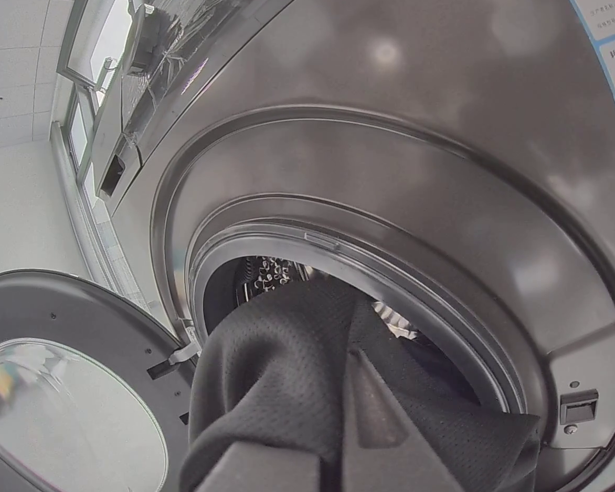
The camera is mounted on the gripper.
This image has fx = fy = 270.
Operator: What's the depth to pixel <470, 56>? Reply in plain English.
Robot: In camera coordinates, pixel <470, 56> has a depth of 6.9 centimetres.
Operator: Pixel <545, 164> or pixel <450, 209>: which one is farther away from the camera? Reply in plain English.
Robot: For pixel <545, 164> versus pixel <450, 209>, the deeper object is pixel <450, 209>.
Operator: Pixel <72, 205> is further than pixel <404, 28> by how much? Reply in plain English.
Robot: The range offset of pixel <72, 205> beyond pixel <404, 28> is 277.1 centimetres.
